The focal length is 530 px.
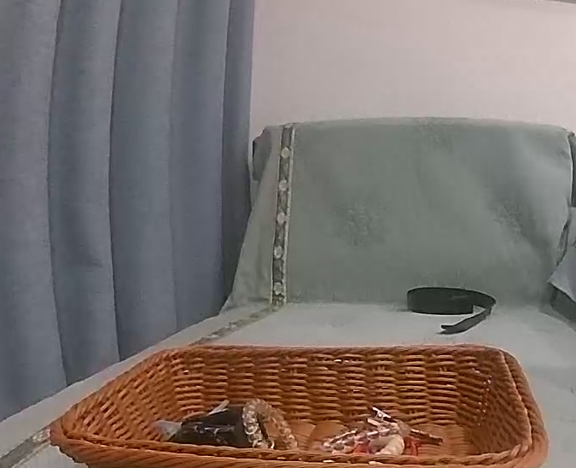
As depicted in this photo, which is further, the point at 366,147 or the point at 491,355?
the point at 366,147

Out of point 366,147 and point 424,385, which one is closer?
point 424,385

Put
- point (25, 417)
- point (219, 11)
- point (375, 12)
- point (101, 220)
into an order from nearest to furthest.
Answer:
point (25, 417), point (101, 220), point (219, 11), point (375, 12)

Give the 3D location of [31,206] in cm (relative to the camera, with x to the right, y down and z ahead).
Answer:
(-37.7, -5.9, 70.5)

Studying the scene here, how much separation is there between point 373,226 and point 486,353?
2.787 feet

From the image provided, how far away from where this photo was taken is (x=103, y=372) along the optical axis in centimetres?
71.1

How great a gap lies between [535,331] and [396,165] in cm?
57.2

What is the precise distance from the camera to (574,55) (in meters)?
1.242

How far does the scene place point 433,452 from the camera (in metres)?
0.320

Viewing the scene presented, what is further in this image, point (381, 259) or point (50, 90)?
point (381, 259)

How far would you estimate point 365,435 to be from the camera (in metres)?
0.295

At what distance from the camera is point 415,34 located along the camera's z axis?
1.369 metres

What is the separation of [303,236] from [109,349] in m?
0.555

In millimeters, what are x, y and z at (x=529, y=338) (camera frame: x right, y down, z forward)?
(366, 153, 729)

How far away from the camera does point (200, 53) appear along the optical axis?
122.8 centimetres

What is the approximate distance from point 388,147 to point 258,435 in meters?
1.041

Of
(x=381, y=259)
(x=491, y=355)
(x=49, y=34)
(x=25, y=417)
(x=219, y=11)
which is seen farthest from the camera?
(x=219, y=11)

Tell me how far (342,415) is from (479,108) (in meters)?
1.148

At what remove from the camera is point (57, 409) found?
0.530m

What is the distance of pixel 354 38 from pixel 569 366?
1124mm

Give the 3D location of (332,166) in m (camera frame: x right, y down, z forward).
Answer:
(0.103, -0.166, 1.279)

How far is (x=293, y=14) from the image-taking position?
1467mm

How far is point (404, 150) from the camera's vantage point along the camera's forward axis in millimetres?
1234
